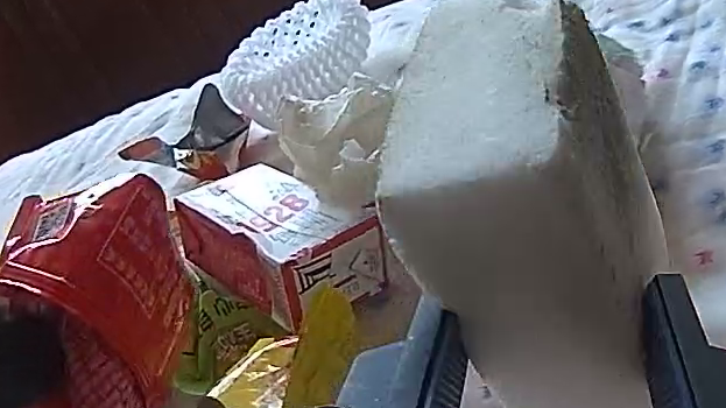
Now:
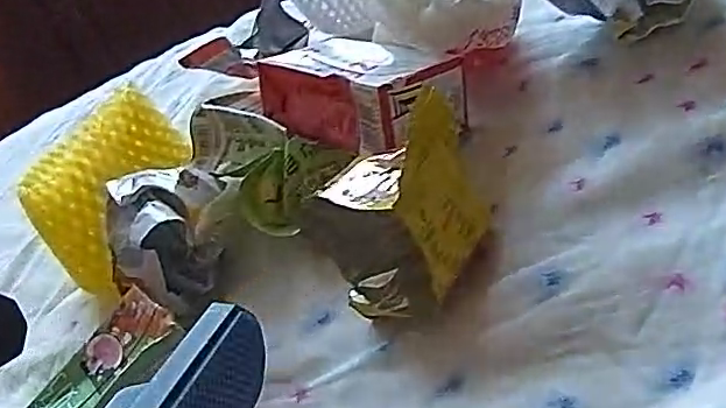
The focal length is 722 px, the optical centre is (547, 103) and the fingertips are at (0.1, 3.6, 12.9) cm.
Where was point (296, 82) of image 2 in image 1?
[210, 229]
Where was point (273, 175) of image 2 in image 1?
[189, 326]
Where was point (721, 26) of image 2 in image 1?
[667, 192]
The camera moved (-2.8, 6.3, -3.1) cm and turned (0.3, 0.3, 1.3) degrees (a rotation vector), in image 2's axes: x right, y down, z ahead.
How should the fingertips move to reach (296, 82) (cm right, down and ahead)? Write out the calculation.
Match in image 1: (210, 229)
Lens distortion: too large to triangulate
Depth by eye ~ 28.7 cm
Right of the camera ~ -10.4 cm
Down from the camera ~ -0.9 cm
Offset = (right, down, depth) - fingertips = (-10.4, -0.9, 28.7) - (0.1, 3.6, 12.9) = (-10.5, -4.5, 15.8) cm
Between the fingers? no
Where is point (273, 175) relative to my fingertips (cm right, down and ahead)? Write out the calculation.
Match in image 1: (189, 326)
Lens distortion: too large to triangulate
Depth by eye ~ 27.8 cm
Right of the camera ~ -11.2 cm
Down from the camera ~ 2.9 cm
Offset = (right, down, depth) - fingertips = (-11.2, 2.9, 27.8) - (0.1, 3.6, 12.9) = (-11.3, -0.7, 14.9) cm
Between the fingers? no
